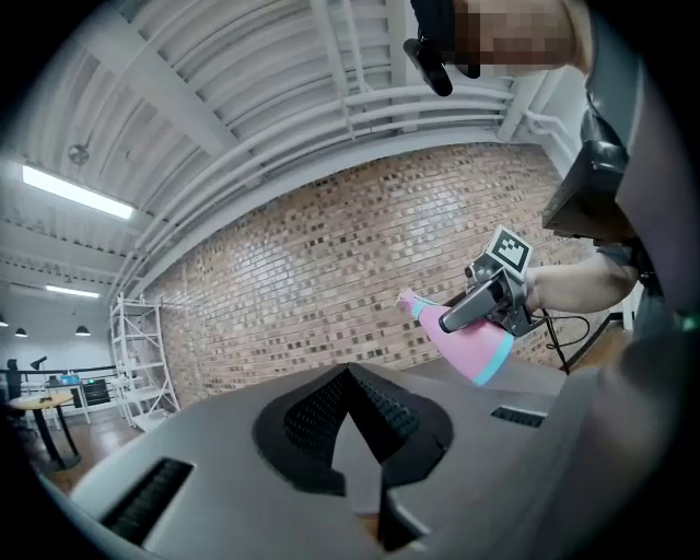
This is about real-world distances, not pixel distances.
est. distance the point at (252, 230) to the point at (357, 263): 1.22 m
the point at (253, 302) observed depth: 1.36 m
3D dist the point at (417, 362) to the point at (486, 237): 1.09 m
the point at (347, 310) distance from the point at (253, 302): 0.88 m
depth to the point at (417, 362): 0.97 m
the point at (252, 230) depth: 1.59 m
